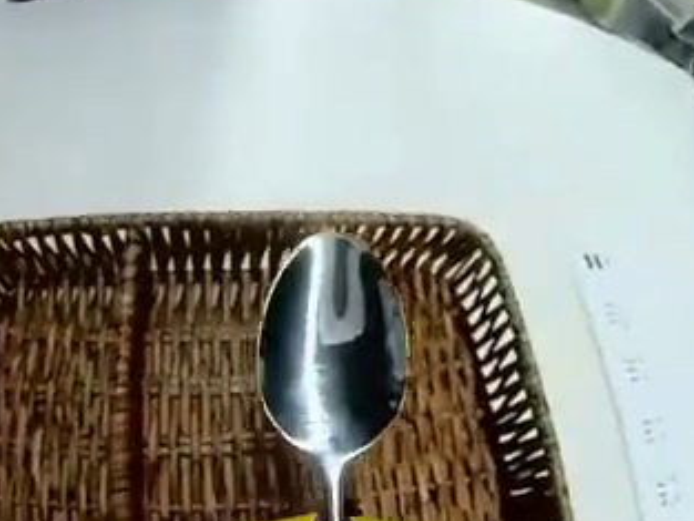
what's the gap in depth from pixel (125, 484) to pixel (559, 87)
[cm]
Around 33.1 cm.
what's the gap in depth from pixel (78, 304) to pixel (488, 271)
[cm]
Around 3.7 cm.
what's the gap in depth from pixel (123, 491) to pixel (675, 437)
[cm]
Around 8.7 cm.
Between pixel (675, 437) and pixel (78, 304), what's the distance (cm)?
Around 38.6 cm.
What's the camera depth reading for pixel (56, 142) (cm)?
Around 28.1 cm.
